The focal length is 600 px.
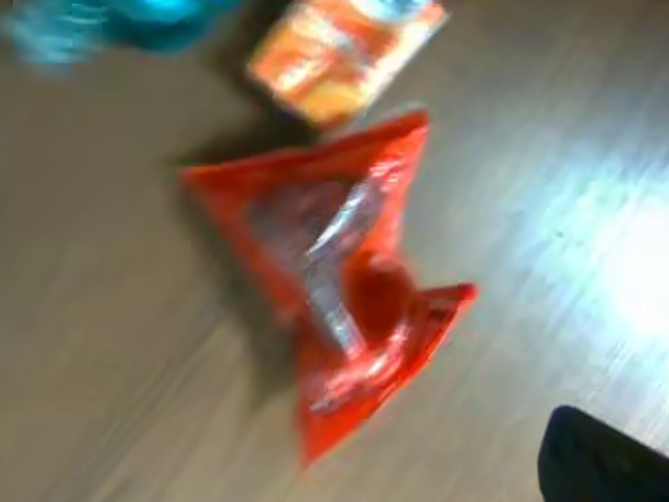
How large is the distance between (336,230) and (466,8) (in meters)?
0.123

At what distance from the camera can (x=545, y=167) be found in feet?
1.017

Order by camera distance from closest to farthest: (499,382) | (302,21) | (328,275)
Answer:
(302,21) → (328,275) → (499,382)

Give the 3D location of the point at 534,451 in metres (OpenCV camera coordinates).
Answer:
(0.103, 0.104, 0.339)

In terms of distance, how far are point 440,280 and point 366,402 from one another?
7.1cm

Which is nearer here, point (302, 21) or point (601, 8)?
point (302, 21)

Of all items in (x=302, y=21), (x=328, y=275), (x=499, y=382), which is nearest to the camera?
(x=302, y=21)

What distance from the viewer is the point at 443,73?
0.965ft

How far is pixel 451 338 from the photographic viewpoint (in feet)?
1.052

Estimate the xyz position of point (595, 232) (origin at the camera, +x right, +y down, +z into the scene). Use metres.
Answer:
(0.128, -0.010, 0.320)

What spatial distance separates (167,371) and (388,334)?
0.375 feet

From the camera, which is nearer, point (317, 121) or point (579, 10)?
point (317, 121)

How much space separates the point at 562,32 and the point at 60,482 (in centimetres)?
34.2

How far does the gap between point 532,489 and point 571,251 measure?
13.0 cm

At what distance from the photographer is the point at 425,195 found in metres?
0.305

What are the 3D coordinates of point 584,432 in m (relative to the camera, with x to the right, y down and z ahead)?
(0.034, 0.025, 0.092)

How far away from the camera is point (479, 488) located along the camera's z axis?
13.36 inches

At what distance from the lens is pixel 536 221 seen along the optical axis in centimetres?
31.5

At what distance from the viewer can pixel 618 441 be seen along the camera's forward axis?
0.086 metres

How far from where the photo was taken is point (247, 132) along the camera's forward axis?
287 millimetres

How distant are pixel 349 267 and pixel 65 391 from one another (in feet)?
0.528

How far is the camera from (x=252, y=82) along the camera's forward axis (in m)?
0.282

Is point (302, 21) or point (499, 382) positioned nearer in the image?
point (302, 21)
